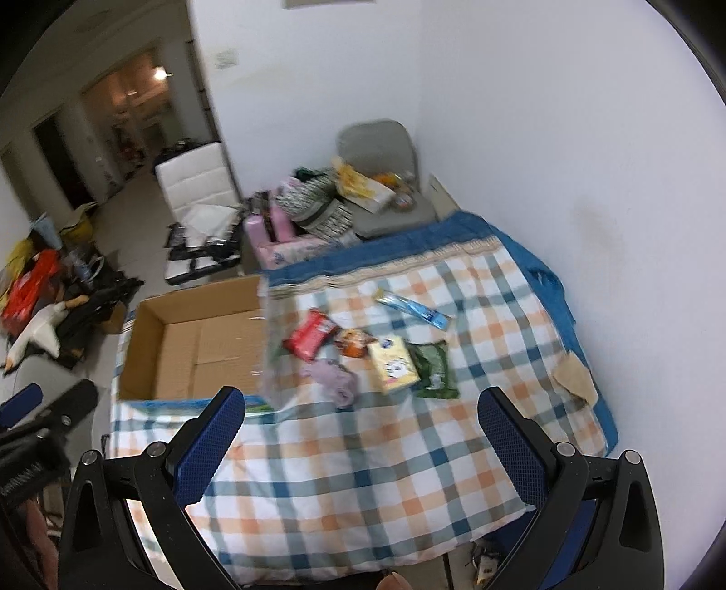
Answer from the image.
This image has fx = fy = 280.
1. Locate an orange snack wrapper with one point. Don't guess: give "null" if it isn't shown.
x=356, y=344
2. Give me the range from the camera to the surface at x=271, y=265. (Unit: centimetres) Leave out the unit.
128.5
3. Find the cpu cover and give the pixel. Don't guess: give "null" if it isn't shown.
null
4. Find the green pouch. Give the pixel, then the depth in centimetres. Don't guess: give "null" if it isn't shown.
x=434, y=370, 47.5 centimeters
5. Locate the blue tube with one point. Don't guess: give "null" if it isn't shown.
x=415, y=309
